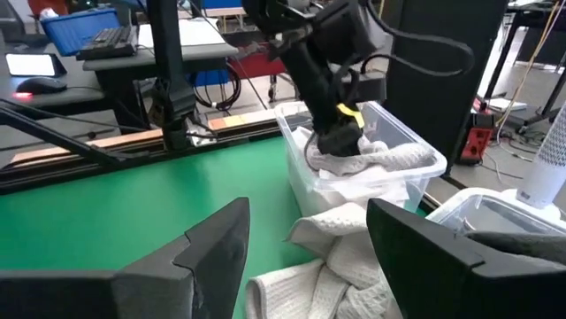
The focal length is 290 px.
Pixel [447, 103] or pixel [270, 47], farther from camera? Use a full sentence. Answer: From the camera's viewpoint, the farther of pixel [447, 103] and pixel [270, 47] is pixel [447, 103].
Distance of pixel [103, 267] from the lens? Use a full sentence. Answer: Relative to the camera, pixel [103, 267] sits at a depth of 43.0 cm.
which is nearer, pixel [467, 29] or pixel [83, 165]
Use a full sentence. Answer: Comparing how far pixel [467, 29] and pixel [83, 165] are from the camera, the nearer is pixel [83, 165].
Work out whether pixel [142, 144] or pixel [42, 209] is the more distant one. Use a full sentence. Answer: Between pixel [142, 144] and pixel [42, 209], the more distant from the lens is pixel [142, 144].
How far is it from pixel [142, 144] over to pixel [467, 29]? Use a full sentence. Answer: The real-world distance between pixel [142, 144] and pixel [467, 29] is approximately 181.1 cm.
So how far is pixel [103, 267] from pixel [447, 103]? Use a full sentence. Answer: Pixel [103, 267] and pixel [447, 103] are 205.7 cm apart.
